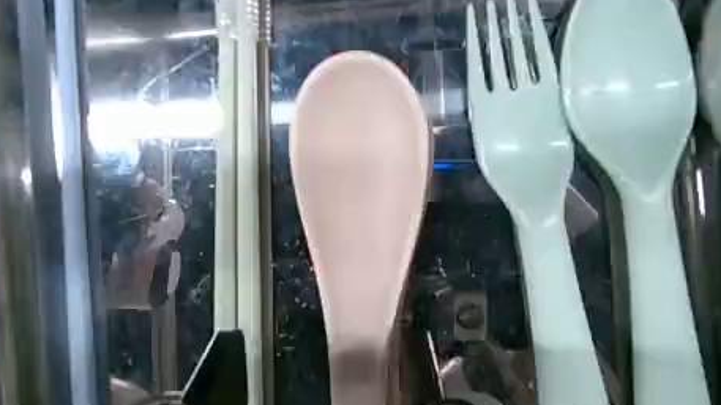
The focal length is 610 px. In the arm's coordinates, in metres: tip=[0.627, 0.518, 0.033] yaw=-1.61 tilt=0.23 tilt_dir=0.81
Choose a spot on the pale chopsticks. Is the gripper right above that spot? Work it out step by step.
Pale chopsticks: at (242, 155)
Spot straight below the gripper: (330, 349)
Gap right in the image ≈ -0.028 m
Gap up in the image ≈ 0.051 m
Image right, in the arm's axes = (cos(yaw), sin(yaw)) = (cos(-1.61), sin(-1.61)) = (-0.039, -0.999)
Image up, in the arm's axes = (-sin(yaw), cos(yaw)) = (0.999, -0.039)
Move = gap right × image right + gap up × image up = -0.028 × (-0.039, -0.999) + 0.051 × (0.999, -0.039) = (0.052, 0.026) m
Target = tip + move = (0.627, 0.518) + (0.052, 0.026) = (0.679, 0.544) m
Distance to move = √(0.052² + 0.026²) = 0.058 m
Lined up (within 0.02 m)? 0.058 ≥ 0.02, so no
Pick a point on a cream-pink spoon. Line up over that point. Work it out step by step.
Cream-pink spoon: at (363, 155)
Spot straight below the gripper: (330, 349)
Gap right in the image ≈ 0.010 m
Gap up in the image ≈ 0.050 m
Image right, in the arm's axes = (cos(yaw), sin(yaw)) = (cos(-1.61), sin(-1.61)) = (-0.039, -0.999)
Image up, in the arm's axes = (-sin(yaw), cos(yaw)) = (0.999, -0.039)
Move = gap right × image right + gap up × image up = 0.010 × (-0.039, -0.999) + 0.050 × (0.999, -0.039) = (0.050, -0.012) m
Target = tip + move = (0.627, 0.518) + (0.050, -0.012) = (0.677, 0.506) m
Distance to move = √(0.050² + (-0.012)²) = 0.051 m
Lined up before the move (within 0.02 m)? 0.051 ≥ 0.02, so no
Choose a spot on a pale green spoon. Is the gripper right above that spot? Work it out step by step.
Pale green spoon: at (628, 92)
Spot straight below the gripper: (330, 349)
Gap right in the image ≈ 0.077 m
Gap up in the image ≈ 0.065 m
Image right, in the arm's axes = (cos(yaw), sin(yaw)) = (cos(-1.61), sin(-1.61)) = (-0.039, -0.999)
Image up, in the arm's axes = (-sin(yaw), cos(yaw)) = (0.999, -0.039)
Move = gap right × image right + gap up × image up = 0.077 × (-0.039, -0.999) + 0.065 × (0.999, -0.039) = (0.062, -0.079) m
Target = tip + move = (0.627, 0.518) + (0.062, -0.079) = (0.689, 0.439) m
Distance to move = √(0.062² + (-0.079)²) = 0.100 m
Lined up (within 0.02 m)? 0.100 ≥ 0.02, so no
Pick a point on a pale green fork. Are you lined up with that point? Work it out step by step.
Pale green fork: at (523, 139)
Spot straight below the gripper: (330, 349)
Gap right in the image ≈ 0.051 m
Gap up in the image ≈ 0.054 m
Image right, in the arm's axes = (cos(yaw), sin(yaw)) = (cos(-1.61), sin(-1.61)) = (-0.039, -0.999)
Image up, in the arm's axes = (-sin(yaw), cos(yaw)) = (0.999, -0.039)
Move = gap right × image right + gap up × image up = 0.051 × (-0.039, -0.999) + 0.054 × (0.999, -0.039) = (0.052, -0.053) m
Target = tip + move = (0.627, 0.518) + (0.052, -0.053) = (0.679, 0.465) m
Distance to move = √(0.052² + (-0.053)²) = 0.074 m
Lined up (within 0.02 m)? 0.074 ≥ 0.02, so no
